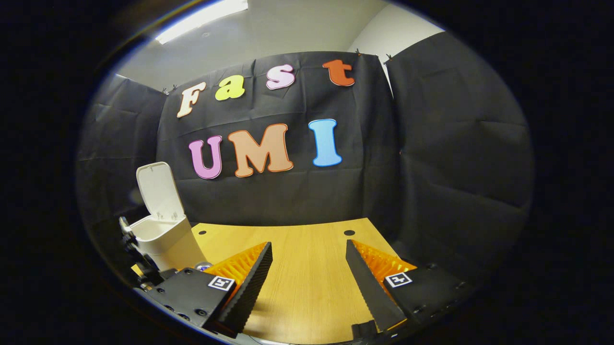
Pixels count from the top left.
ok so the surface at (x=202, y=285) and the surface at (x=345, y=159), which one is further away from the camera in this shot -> surface at (x=345, y=159)
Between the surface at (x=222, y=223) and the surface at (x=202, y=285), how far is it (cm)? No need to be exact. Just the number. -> 99
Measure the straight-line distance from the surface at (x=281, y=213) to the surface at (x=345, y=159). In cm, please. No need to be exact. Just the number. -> 50
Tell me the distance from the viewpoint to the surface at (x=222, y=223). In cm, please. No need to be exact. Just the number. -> 91
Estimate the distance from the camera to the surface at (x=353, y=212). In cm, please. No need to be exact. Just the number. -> 89
